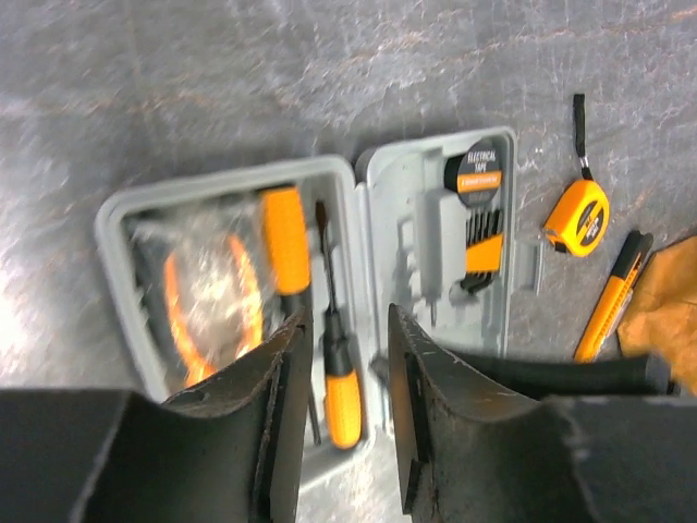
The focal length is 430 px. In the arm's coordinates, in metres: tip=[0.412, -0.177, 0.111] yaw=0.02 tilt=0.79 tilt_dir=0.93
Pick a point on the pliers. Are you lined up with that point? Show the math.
Pliers: pixel (207, 300)
Where the gripper would land if it went straight down: (268, 267)
Offset right in the picture ≈ -0.031 m
Offset up in the picture ≈ -0.011 m
Picture right, in the arm's axes = (cos(yaw), sin(yaw)) = (cos(0.02), sin(0.02)) = (1.000, 0.020)
Picture up, in the arm's axes = (-sin(yaw), cos(yaw)) = (-0.020, 1.000)
Move = offset right × picture right + offset up × picture up = -0.031 × (1.000, 0.020) + (-0.011) × (-0.020, 1.000) = (-0.031, -0.012) m
Goal = tip + move = (0.412, -0.177) + (-0.031, -0.012) = (0.381, -0.189) m
Distance to move = √((-0.031)² + (-0.012)²) = 0.033 m
Lined up (within 0.02 m)? 0.033 ≥ 0.02, so no
